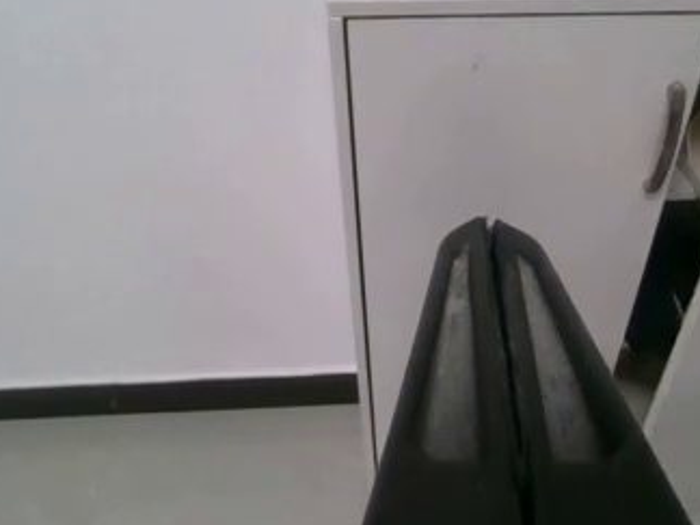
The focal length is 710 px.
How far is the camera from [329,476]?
1198 millimetres

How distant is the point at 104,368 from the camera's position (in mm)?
1248

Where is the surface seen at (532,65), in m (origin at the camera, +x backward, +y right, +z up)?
(-0.520, 0.138, 0.148)

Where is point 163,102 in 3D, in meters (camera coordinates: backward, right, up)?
(-0.907, -0.228, 0.198)

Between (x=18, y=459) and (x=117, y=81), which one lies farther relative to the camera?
(x=18, y=459)

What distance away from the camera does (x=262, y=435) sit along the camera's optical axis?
4.147 ft

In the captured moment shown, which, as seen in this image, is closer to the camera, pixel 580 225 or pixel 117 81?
pixel 580 225

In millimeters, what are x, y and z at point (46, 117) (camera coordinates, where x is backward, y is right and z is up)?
(-927, -374, 180)

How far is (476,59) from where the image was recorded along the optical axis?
51.5 cm

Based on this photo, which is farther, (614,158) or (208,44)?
(208,44)

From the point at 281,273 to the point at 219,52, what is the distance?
0.361 meters

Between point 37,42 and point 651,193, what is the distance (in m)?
0.705

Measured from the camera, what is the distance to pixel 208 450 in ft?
4.109

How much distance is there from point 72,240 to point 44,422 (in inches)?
17.12

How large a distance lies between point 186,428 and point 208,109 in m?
0.623

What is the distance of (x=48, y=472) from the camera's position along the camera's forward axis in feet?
4.107

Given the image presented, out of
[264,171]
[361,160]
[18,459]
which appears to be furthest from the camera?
[18,459]

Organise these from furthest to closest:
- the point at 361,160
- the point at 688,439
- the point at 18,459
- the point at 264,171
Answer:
the point at 18,459 → the point at 264,171 → the point at 688,439 → the point at 361,160

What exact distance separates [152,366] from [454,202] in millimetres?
802

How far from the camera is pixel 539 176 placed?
588 mm

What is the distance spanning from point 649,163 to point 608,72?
0.104 m

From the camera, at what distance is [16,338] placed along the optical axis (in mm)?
1199

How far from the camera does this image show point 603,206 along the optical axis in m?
0.613
